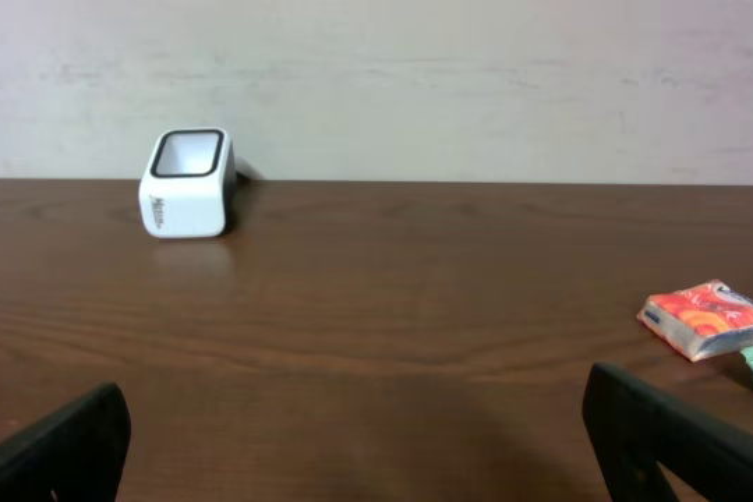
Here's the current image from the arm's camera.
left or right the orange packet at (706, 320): Right.
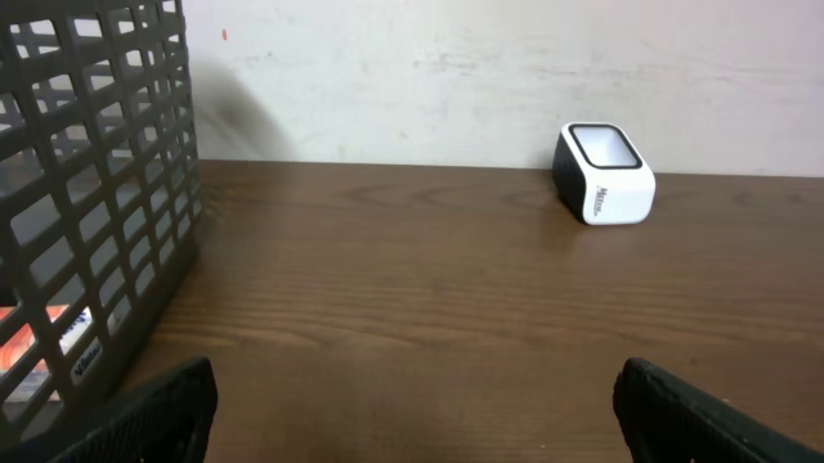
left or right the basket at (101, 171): Left.
